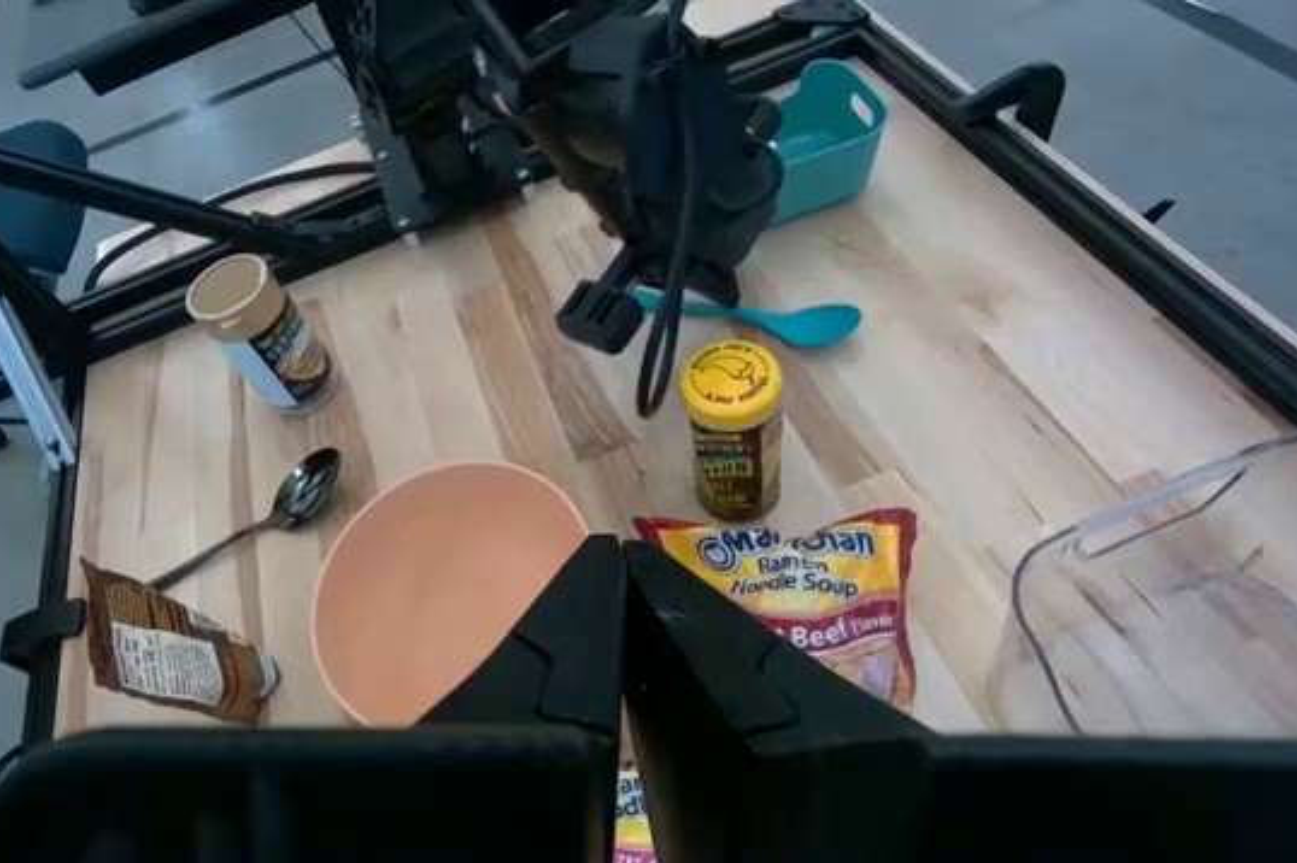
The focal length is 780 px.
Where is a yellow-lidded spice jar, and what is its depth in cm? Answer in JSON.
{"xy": [729, 386], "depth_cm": 37.8}
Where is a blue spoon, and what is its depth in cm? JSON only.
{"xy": [816, 326], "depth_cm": 51.6}
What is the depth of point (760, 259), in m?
0.567
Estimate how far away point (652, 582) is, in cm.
8.7
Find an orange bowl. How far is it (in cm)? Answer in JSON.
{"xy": [449, 553], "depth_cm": 45.5}
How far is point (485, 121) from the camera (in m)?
0.665
